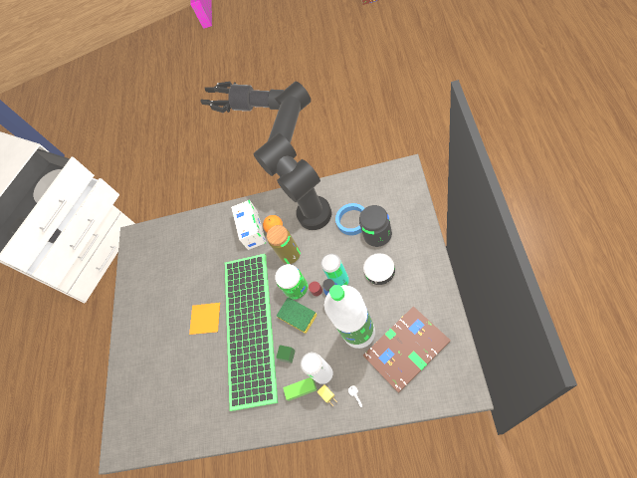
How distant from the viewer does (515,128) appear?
95.63 inches

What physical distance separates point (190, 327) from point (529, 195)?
1720 millimetres

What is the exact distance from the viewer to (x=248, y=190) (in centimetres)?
265.0

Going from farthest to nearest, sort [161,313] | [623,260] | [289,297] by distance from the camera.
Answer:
[623,260]
[161,313]
[289,297]

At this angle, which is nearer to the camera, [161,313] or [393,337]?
[393,337]

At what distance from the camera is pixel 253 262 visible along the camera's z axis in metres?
1.388

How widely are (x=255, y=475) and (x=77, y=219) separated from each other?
53.54 inches

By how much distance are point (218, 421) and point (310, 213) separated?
0.621 m

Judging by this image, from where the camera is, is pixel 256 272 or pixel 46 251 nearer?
pixel 256 272

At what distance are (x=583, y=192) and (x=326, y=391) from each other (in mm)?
1711

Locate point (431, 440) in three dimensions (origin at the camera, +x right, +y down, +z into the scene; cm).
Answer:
(45.6, 81.4, 186.6)

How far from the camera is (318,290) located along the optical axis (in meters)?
1.284

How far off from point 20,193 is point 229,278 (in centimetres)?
138.8

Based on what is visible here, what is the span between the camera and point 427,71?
108.04 inches

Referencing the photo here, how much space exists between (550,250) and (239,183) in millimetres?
1668

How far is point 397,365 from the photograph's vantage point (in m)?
1.164

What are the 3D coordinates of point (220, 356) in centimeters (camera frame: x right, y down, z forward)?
(-27.5, 32.8, 129.6)

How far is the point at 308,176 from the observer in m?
1.229

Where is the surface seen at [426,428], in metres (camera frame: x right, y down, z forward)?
(0.442, 0.775, 1.890)

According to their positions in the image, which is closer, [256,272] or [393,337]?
[393,337]

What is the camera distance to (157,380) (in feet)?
4.285

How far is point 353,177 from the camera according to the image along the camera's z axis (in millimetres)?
1463

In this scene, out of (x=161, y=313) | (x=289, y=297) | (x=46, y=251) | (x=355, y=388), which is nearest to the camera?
(x=355, y=388)
